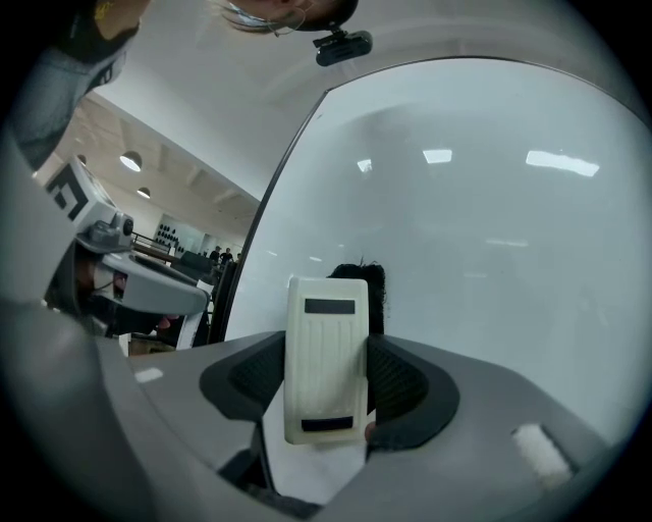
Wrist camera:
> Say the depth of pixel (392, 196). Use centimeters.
12.7 cm
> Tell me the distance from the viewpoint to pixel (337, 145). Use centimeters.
19.7 cm
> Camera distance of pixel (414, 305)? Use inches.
3.7 in
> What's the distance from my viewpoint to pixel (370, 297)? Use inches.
4.1 in
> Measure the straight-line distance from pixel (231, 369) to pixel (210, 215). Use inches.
176.0 in
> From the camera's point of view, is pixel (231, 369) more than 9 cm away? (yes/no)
no
